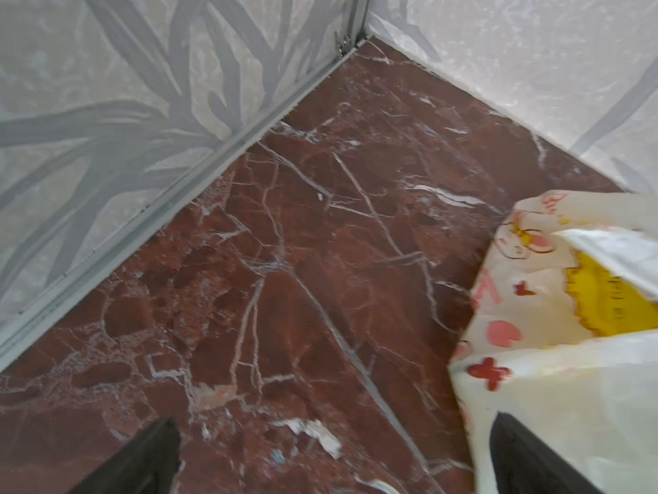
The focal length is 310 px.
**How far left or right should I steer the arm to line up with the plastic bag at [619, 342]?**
160 millimetres right

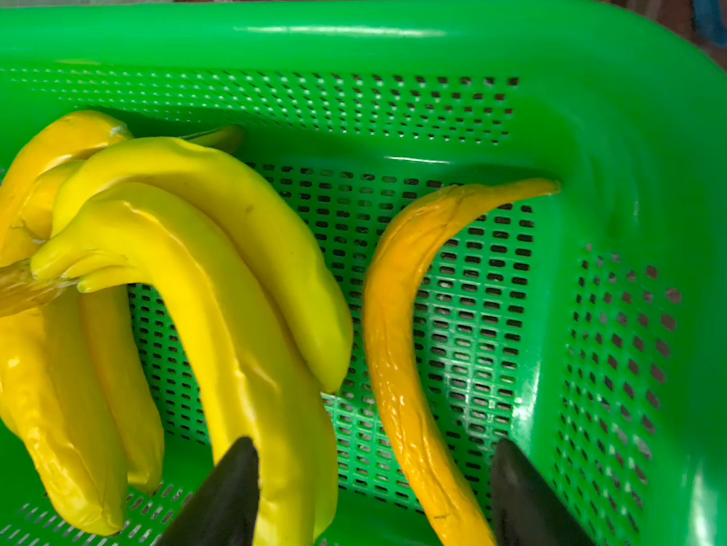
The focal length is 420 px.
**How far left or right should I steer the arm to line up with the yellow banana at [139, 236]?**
87 millimetres left

